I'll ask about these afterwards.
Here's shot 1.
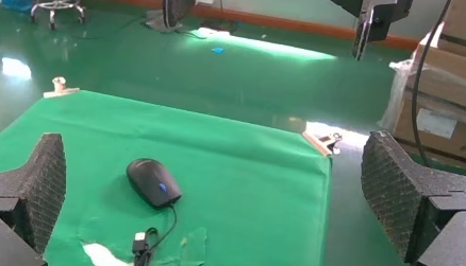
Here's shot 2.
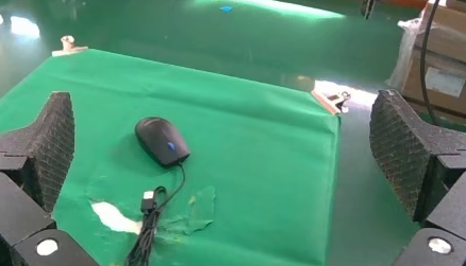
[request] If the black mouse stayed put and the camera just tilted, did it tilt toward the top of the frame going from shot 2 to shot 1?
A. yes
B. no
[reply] A. yes
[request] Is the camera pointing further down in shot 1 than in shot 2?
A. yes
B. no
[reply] B. no
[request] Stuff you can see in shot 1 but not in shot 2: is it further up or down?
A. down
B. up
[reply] B. up
